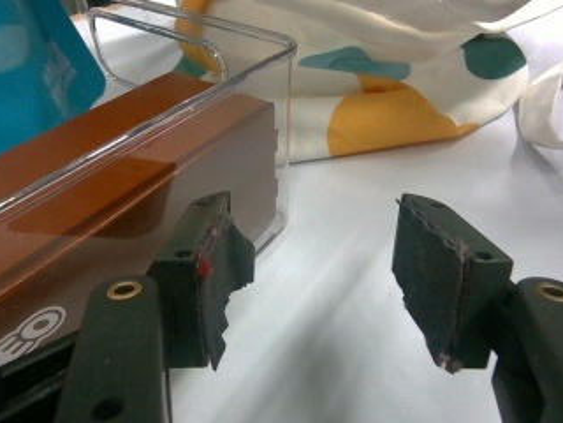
whether the surface at (308, 103) is farther from the viewer than the surface at (55, 154)
A: No
B: Yes
Answer: B: Yes
i need the depth for the surface at (271, 205)
A: 31.3 centimeters
B: 64.3 centimeters
C: 15.2 centimeters
Answer: C: 15.2 centimeters
Is the surface at (370, 180) out past 8.8 centimeters from the camera?
A: No
B: Yes
Answer: B: Yes
